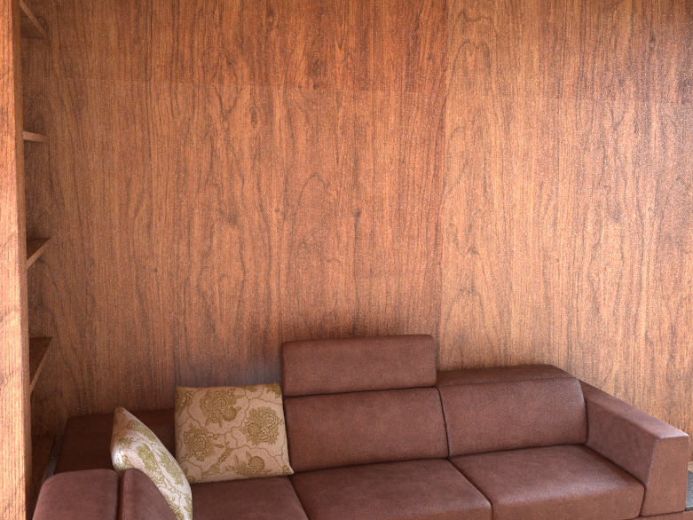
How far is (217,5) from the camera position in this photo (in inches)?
120

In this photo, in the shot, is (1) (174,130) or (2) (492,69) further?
(2) (492,69)

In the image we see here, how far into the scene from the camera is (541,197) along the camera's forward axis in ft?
11.5

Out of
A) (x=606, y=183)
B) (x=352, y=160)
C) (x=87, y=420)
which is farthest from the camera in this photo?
(x=606, y=183)

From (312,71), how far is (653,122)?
1.63 meters

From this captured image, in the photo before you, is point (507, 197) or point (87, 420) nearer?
point (87, 420)

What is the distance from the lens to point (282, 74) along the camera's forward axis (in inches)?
124

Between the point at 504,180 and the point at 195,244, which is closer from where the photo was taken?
the point at 195,244

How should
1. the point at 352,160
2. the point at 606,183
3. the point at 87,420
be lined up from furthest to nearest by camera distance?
the point at 606,183, the point at 352,160, the point at 87,420

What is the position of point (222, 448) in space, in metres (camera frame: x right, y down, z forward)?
(-0.44, 0.67, 2.86)

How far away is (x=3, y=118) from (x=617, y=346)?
2.81 metres

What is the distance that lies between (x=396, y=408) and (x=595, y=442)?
85cm

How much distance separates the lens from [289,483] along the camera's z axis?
114 inches

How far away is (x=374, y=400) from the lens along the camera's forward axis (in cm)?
310

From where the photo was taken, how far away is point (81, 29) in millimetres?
2932

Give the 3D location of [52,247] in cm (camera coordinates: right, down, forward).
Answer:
(-111, -5, 301)

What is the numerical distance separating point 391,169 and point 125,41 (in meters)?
1.17

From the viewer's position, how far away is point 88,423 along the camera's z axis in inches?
118

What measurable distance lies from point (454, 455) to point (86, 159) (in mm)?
1824

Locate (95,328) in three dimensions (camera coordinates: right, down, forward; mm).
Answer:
(-967, 264, 3083)

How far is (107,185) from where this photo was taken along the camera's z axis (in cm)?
303

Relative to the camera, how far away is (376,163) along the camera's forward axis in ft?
10.8

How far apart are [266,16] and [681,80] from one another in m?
1.96
